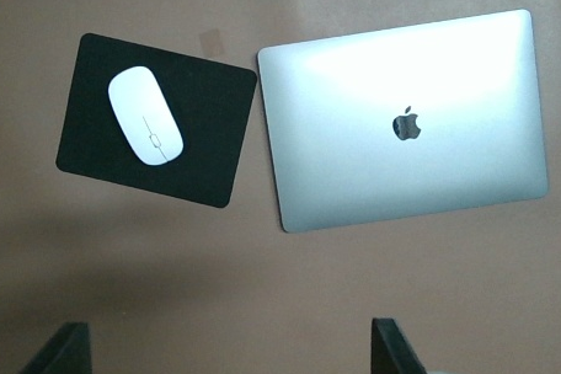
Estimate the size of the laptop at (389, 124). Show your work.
Physical size ≈ 30.3 cm
Opposite edges: (269, 142), (539, 102)
Apparent size = √((539 - 269)² + (142 - 102)²) = 273 px
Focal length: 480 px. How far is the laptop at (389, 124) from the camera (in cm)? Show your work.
Distance = focal length · physical size / apparent size = 480 · 30.3 / 273 = 53.3 cm
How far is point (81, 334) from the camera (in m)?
0.146
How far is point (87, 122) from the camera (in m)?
0.545
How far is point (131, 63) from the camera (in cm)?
53.8
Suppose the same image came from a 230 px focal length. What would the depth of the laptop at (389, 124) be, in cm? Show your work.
Distance = focal length · physical size / apparent size = 230 · 30.3 / 273 = 25.5 cm
